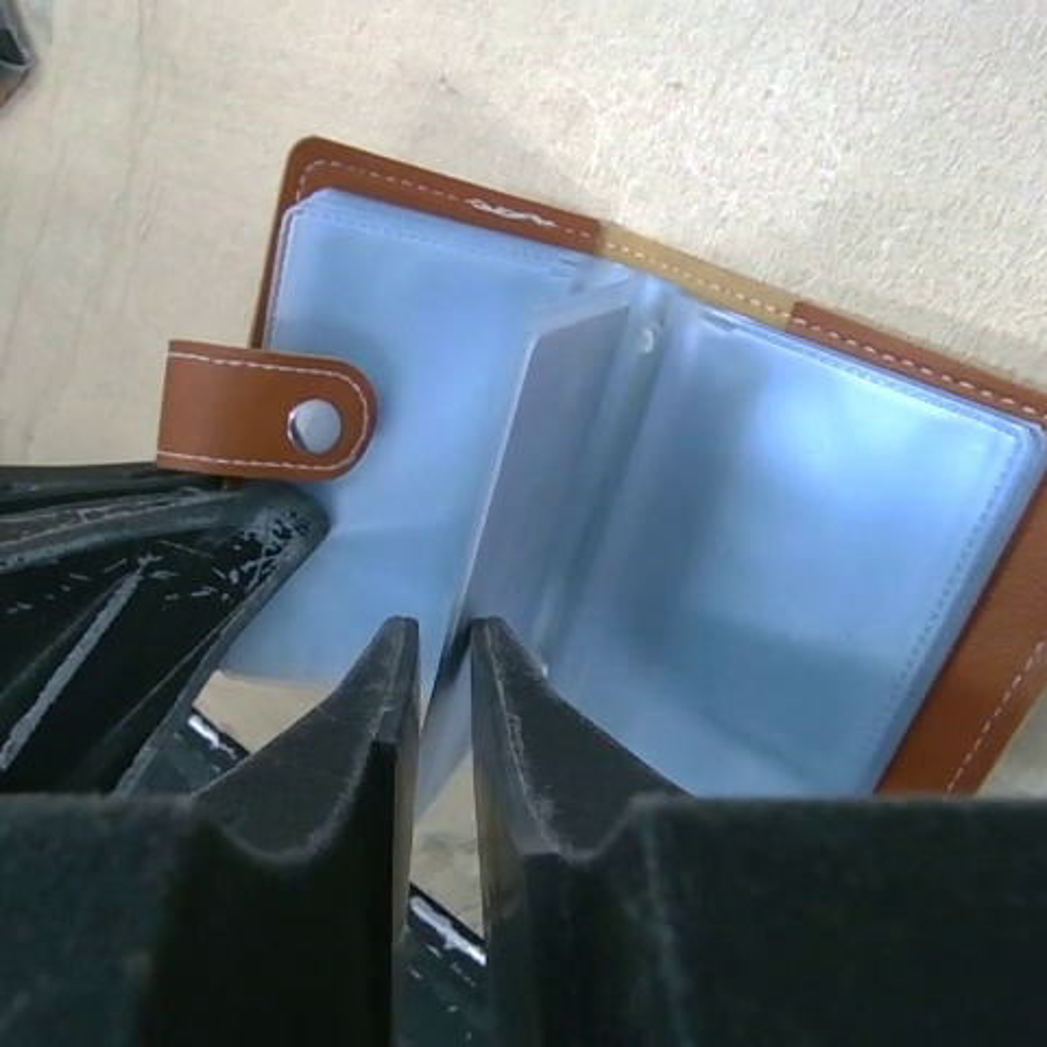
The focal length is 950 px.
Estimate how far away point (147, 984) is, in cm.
3.3
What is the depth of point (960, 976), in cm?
3.0
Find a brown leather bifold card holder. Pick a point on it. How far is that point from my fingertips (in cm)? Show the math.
Where the fingertips would meet: pixel (443, 636), depth ≈ 15.0 cm
Brown leather bifold card holder: pixel (792, 528), depth ≈ 15.6 cm
Ahead = object depth − fingertip depth = 15.6 − 15.0 = 0.6 cm
Right of the fingertips ≈ 5.7 cm
Down from the fingertips ≈ -1.7 cm
Distance = √(ahead² + right² + down²) = √(0.6² + 5.7² + (-1.7)²) = 6.0 cm
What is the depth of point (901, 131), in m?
0.145
